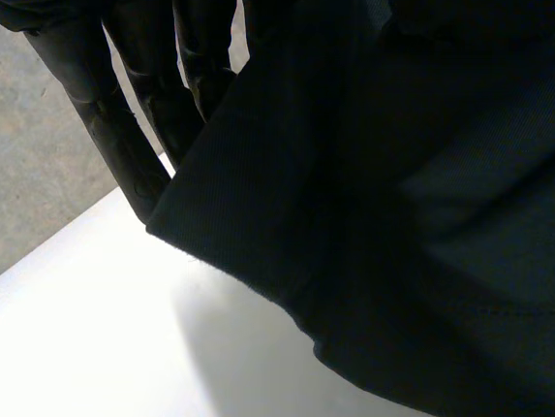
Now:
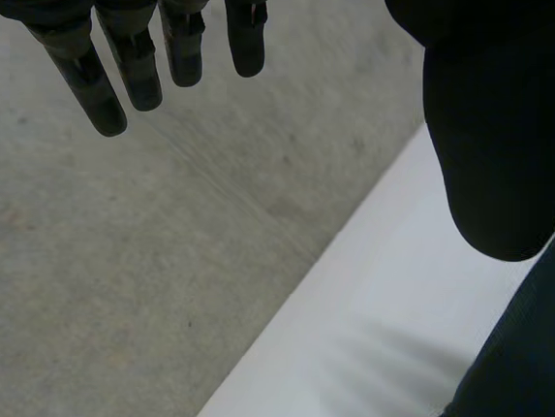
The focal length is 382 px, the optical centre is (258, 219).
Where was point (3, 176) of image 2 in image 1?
out of view
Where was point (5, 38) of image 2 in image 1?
out of view
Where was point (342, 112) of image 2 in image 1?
out of view
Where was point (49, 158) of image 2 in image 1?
out of view
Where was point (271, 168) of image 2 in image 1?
out of view
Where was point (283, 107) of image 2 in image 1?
out of view
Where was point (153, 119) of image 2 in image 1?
out of view
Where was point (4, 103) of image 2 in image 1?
out of view
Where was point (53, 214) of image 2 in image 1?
out of view
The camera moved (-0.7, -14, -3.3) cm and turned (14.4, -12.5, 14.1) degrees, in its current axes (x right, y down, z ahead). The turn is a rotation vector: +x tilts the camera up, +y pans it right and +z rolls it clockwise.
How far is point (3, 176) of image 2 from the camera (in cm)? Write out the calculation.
Same point in image 1: out of view, so can't triangulate
Estimated depth ~ 55.0 cm
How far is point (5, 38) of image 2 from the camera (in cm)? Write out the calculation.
Same point in image 1: out of view, so can't triangulate
Estimated depth ~ 56.0 cm
